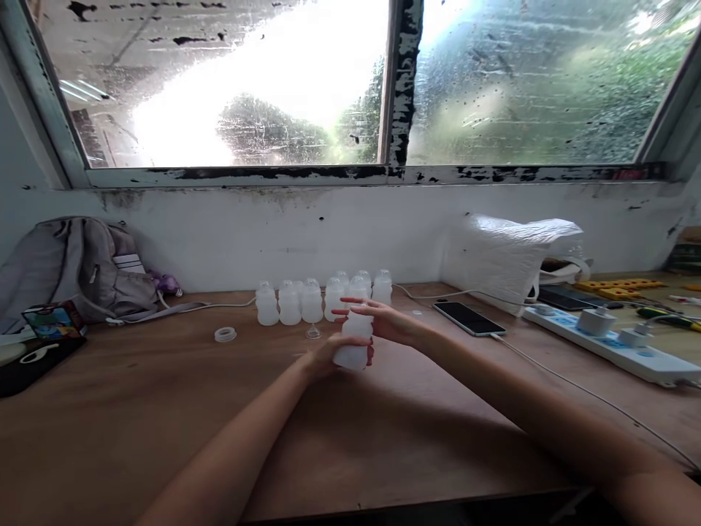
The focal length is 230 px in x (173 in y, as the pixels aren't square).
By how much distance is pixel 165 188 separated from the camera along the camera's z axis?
0.566m

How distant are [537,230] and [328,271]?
0.531 metres

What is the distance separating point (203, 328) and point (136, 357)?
0.431 feet

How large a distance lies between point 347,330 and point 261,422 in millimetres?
183

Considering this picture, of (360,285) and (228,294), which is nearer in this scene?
(360,285)

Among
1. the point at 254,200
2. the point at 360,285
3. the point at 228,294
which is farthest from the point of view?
the point at 228,294

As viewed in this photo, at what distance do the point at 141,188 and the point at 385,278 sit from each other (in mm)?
747

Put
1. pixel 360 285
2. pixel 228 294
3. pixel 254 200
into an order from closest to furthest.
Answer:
pixel 360 285 < pixel 254 200 < pixel 228 294

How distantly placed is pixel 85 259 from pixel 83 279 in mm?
69

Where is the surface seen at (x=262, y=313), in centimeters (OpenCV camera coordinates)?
(-20.7, 15.7, 51.4)

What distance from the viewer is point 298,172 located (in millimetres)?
662

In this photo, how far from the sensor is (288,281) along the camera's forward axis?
0.502 meters

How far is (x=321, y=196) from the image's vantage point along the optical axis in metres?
0.658

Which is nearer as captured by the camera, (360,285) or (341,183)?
(360,285)

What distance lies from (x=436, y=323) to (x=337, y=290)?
24.7 cm

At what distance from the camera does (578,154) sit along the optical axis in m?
0.901

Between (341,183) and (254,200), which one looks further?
(341,183)

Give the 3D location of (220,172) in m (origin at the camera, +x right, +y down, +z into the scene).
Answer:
(-0.376, -0.345, 0.617)

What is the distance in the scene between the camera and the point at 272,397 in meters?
0.272

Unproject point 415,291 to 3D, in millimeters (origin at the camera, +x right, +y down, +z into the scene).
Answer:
(198, 121, 780)

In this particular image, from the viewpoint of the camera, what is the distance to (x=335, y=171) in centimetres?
68.8

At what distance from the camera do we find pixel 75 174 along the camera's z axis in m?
0.528

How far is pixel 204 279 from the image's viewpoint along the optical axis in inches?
27.80
